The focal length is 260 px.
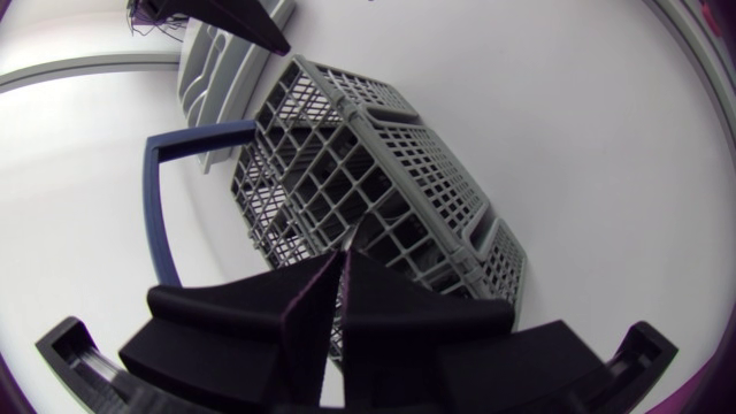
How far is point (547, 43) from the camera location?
146 millimetres

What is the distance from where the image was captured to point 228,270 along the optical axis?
591 mm

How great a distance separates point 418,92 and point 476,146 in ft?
0.243

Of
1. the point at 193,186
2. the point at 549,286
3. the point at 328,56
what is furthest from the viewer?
the point at 193,186

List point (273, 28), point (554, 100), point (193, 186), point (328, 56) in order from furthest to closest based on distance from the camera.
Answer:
point (193, 186) > point (328, 56) > point (554, 100) > point (273, 28)

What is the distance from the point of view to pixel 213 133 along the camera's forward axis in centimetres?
15.5

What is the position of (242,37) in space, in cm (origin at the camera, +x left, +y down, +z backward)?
(6.2, -8.0, -11.3)

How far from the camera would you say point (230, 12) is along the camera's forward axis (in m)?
0.099

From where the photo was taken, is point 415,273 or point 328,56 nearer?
point 415,273

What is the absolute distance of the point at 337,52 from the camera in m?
0.275

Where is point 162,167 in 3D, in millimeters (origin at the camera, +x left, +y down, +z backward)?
(638, -66, -682)

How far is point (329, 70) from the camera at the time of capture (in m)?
0.168

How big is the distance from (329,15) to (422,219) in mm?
283

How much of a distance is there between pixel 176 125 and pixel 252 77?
705 millimetres

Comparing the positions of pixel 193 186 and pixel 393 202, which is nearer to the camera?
pixel 393 202

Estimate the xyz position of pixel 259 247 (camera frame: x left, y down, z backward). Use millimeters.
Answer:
(85, 53, -212)

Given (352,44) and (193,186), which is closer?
(352,44)

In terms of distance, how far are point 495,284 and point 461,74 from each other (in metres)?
0.171

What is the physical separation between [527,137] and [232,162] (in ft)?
1.560

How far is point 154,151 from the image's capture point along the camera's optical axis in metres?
0.118

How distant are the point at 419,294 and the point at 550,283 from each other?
8.26 inches

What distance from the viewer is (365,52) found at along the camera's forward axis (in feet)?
0.832

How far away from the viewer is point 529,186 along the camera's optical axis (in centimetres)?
18.1
